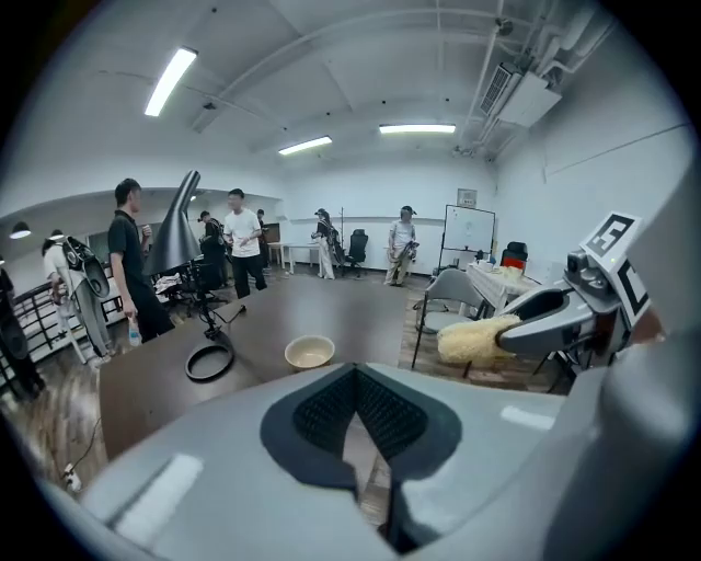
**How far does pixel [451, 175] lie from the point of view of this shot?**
302.5 cm.

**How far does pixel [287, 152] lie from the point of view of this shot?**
284.8 cm.

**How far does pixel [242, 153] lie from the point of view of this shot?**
293.3 cm.

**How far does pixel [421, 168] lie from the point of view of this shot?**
318.7 cm.

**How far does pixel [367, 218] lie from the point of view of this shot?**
393.4 cm.

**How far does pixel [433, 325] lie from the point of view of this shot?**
112.6 cm.

